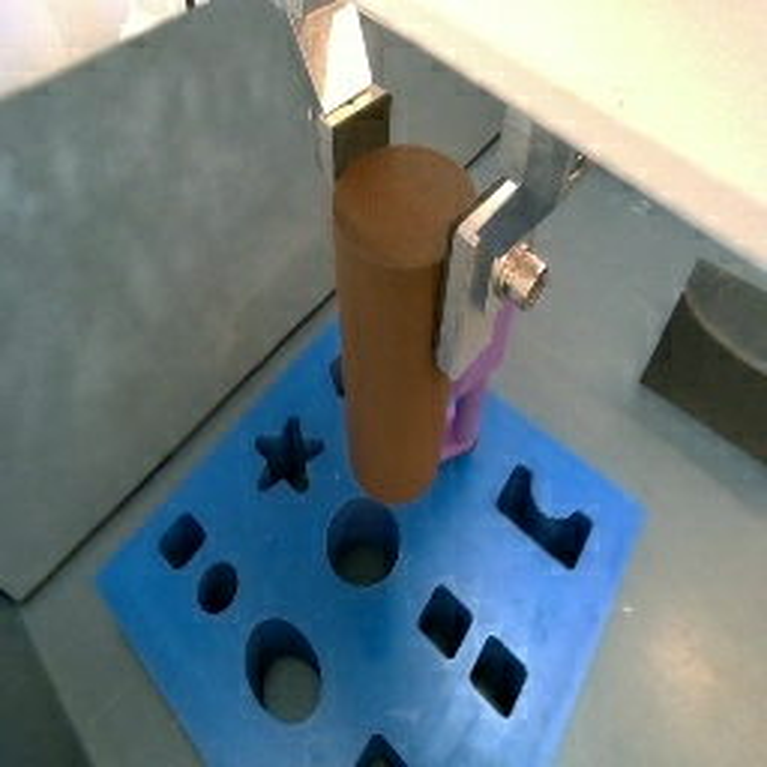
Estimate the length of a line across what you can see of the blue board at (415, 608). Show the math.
Actual size ≈ 24.2 cm
Opposite edges: (167, 501), (582, 681)
Size in pixels = √((582 - 167)² + (681 - 501)²) = 452 px
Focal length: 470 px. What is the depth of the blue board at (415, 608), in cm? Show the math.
Depth = focal length × actual size / size in pixels = 470 × 24.2 / 452 = 25.2 cm
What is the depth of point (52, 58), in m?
0.726
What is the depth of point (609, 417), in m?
0.373
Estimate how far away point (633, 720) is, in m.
0.267
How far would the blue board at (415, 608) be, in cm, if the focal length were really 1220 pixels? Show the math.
Depth = focal length × actual size / size in pixels = 1220 × 24.2 / 452 = 65.3 cm
